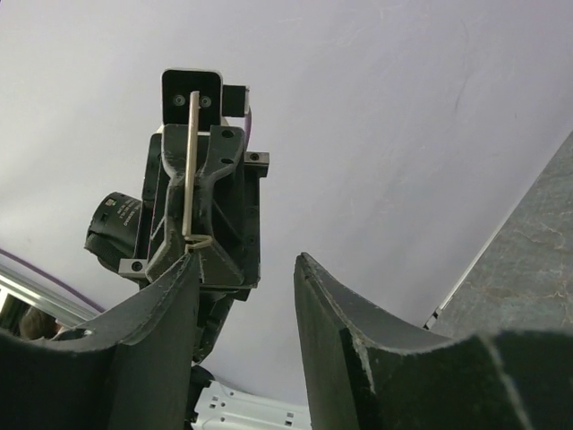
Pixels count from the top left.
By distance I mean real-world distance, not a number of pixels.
Please determine how far apart the spot at (101, 61) and the spot at (42, 107) are. -> That's roughly 5.6 inches.
Work out how far the spot at (26, 50) is from the spot at (90, 157). -> Somewhere around 8.4 inches.
Looking at this photo, what's the depth of the spot at (26, 50)? -> The depth is 25.4 inches.
For this image, determine the depth of the spot at (101, 61). -> It's about 25.7 inches away.
